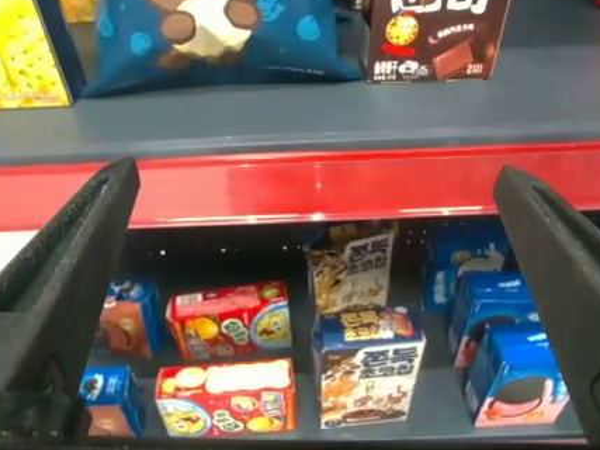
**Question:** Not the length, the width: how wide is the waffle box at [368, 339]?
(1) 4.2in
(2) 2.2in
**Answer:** (1) 4.2in

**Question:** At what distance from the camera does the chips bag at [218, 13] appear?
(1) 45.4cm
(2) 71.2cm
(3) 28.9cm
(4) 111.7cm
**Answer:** (3) 28.9cm

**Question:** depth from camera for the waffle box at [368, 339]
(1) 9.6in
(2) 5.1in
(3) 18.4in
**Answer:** (3) 18.4in

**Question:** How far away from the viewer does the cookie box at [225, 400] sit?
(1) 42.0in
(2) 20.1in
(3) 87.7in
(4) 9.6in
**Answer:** (2) 20.1in

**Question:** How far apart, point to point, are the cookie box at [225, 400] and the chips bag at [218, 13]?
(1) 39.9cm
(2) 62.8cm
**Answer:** (1) 39.9cm

